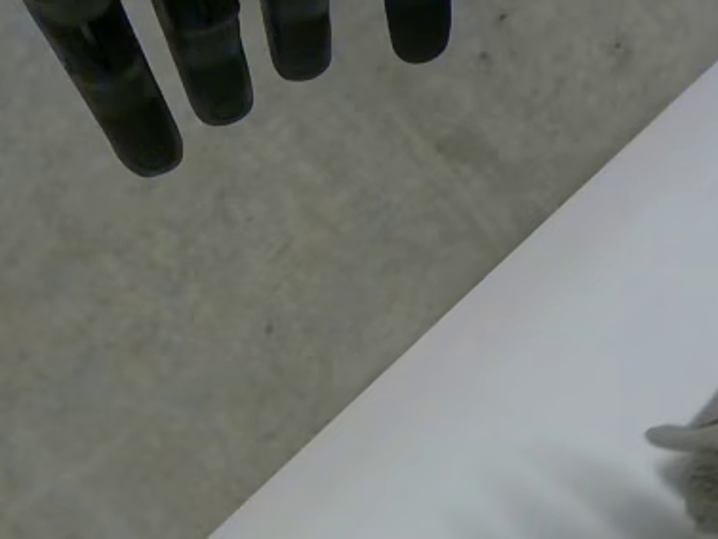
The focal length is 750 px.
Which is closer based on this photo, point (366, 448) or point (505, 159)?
point (366, 448)

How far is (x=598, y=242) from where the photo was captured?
0.542m

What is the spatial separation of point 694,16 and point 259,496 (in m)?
0.615

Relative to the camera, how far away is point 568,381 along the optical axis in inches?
15.70

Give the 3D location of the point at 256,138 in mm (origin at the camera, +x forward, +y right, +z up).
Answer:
(660, -86, 111)

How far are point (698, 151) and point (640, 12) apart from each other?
0.228 meters

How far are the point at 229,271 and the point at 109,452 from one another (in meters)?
0.186

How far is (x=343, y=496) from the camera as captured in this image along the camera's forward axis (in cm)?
50.6

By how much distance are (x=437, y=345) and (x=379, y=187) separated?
0.503 ft

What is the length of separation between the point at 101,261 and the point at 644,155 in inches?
18.50

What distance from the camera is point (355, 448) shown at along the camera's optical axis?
57.3 cm

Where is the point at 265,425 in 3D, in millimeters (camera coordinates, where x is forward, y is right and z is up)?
(674, -83, -141)

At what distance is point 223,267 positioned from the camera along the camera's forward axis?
0.661 meters

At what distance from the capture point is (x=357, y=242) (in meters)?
0.680

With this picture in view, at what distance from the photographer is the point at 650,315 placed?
0.391 meters

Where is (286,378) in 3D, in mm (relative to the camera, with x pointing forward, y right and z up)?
(675, -64, -98)

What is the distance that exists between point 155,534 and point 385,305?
28.7 cm

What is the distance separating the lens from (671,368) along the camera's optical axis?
1.098 feet

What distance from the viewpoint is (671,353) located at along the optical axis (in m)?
0.345

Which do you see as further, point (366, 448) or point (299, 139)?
point (299, 139)
